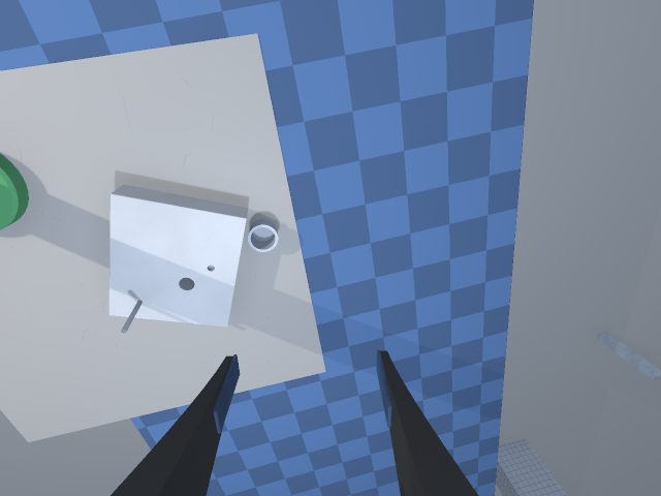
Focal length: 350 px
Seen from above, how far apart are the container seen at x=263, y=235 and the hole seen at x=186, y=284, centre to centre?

9.8 cm

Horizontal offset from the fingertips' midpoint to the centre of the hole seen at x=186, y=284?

15.5 cm

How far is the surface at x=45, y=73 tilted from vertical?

90 degrees

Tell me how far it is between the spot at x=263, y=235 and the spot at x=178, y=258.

9.8 cm

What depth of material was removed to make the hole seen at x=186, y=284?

2.4 cm

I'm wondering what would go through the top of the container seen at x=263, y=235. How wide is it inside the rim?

2.8 cm

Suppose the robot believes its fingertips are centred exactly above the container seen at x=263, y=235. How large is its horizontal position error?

6.8 cm

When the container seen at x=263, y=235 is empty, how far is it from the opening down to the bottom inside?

2.0 cm

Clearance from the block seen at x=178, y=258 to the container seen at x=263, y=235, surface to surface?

0.5 cm

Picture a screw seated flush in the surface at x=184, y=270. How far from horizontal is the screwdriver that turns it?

90 degrees

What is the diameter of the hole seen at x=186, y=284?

1.7 cm

